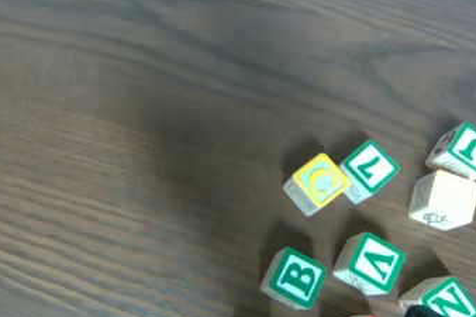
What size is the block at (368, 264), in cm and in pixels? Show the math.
Physical size ≈ 3.5 cm
Edge pixels: (357, 288), (381, 240)
Size in pixels = sqrt((381 - 357)^2 + (288 - 240)^2) = 54 px
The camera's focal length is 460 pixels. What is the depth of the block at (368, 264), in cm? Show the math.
Distance from the camera = focal length * physical size / size in pixels = 460 * 3.5 / 54 = 29.8 cm
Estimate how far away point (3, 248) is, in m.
0.327
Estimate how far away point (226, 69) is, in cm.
37.2
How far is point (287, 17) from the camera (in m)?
0.388
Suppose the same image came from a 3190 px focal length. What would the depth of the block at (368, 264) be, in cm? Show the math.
Distance from the camera = focal length * physical size / size in pixels = 3190 * 3.5 / 54 = 206.8 cm
